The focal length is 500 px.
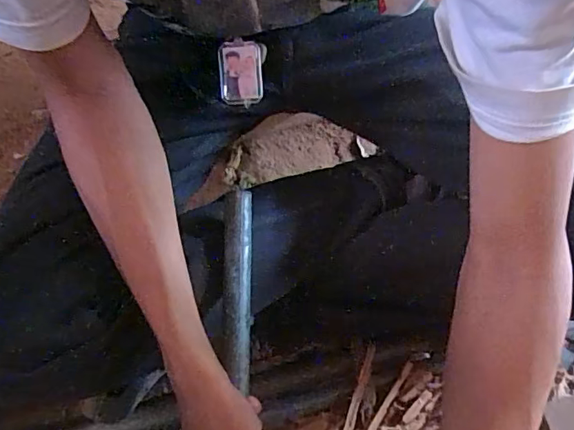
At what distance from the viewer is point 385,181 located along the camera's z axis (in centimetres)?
54.0

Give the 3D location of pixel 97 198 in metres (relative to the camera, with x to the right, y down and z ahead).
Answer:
(-0.145, -0.013, 0.384)

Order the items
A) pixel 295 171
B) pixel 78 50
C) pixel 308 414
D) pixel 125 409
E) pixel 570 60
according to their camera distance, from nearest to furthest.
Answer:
pixel 570 60, pixel 78 50, pixel 125 409, pixel 308 414, pixel 295 171

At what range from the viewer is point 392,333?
546 millimetres

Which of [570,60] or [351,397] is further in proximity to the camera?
[351,397]

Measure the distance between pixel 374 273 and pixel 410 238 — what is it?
55 mm

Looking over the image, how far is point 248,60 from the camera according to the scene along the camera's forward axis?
1.541 feet

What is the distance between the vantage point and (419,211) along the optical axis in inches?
21.30

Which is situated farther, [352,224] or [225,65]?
[352,224]

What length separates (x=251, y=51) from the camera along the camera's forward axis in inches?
18.39

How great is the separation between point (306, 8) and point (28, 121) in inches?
18.89

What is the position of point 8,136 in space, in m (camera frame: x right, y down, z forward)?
(-0.382, -0.108, 0.688)

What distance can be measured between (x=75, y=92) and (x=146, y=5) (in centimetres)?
9.5

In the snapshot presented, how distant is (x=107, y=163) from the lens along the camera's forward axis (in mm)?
377

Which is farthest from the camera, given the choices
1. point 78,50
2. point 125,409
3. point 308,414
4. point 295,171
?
point 295,171

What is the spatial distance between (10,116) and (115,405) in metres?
0.448

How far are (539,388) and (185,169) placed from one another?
1.126 feet

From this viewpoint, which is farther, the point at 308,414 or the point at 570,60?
the point at 308,414

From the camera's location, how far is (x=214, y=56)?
0.476 meters

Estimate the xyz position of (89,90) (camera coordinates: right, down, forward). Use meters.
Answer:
(-0.149, -0.094, 0.378)

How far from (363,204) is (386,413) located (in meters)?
0.221

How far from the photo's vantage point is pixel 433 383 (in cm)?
53.9

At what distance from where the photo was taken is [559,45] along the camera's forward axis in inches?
9.30
